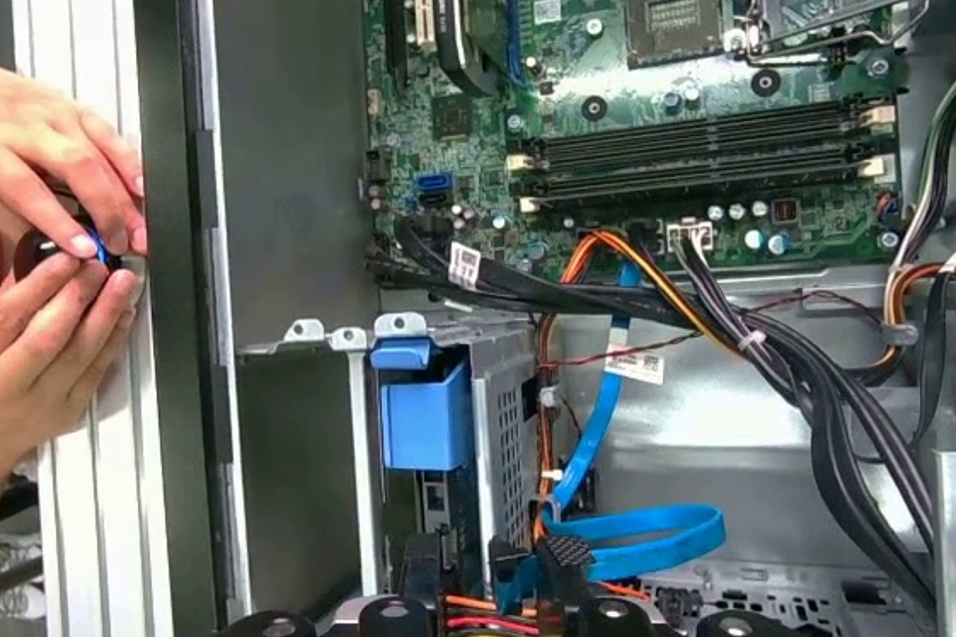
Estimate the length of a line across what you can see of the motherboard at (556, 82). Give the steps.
Real size ≈ 25.3 cm
Edges: (367, 82), (904, 82)
Size in pixels = 904 - 367 = 537 px
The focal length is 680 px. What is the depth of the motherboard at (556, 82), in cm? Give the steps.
Distance = focal length · real size / size in pixels = 680 · 25.3 / 537 = 32.0 cm
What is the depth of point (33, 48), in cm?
48.1
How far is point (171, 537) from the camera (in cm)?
22.0
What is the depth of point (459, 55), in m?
0.277
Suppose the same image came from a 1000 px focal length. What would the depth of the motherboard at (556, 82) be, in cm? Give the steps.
Distance = focal length · real size / size in pixels = 1000 · 25.3 / 537 = 47.1 cm
